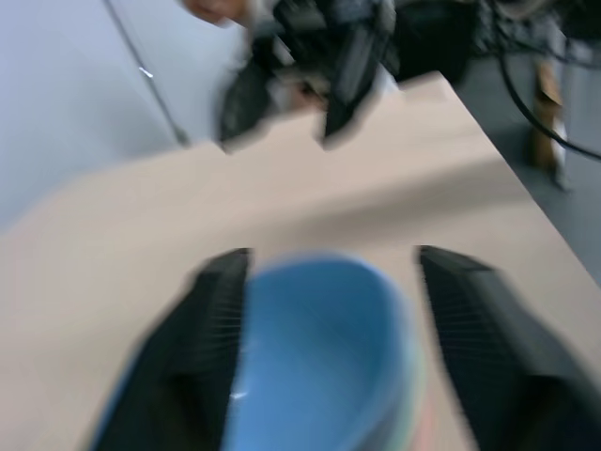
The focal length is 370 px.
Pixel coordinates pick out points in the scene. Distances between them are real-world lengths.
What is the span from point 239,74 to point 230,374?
0.594 ft

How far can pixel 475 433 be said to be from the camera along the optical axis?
2.79 inches

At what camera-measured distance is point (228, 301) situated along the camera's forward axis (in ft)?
0.261

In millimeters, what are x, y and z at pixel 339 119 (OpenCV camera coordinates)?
(19, -53, 183)

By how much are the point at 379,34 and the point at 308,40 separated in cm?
3.9

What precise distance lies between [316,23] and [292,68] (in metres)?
0.030

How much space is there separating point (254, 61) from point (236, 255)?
0.159m

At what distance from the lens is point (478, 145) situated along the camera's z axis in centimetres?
42.5

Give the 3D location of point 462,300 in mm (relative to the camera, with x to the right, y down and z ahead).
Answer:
(33, 15, 75)

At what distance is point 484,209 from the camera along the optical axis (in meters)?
0.337

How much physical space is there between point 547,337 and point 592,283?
243 mm

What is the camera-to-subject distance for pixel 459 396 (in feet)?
0.250

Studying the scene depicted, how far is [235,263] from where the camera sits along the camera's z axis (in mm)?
91

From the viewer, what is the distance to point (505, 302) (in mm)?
69

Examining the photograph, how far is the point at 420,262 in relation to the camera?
0.337 feet

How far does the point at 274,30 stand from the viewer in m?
0.201

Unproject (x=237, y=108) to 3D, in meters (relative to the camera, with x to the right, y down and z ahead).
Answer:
(-0.036, -0.067, 0.211)

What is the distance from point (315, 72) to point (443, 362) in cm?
17.7
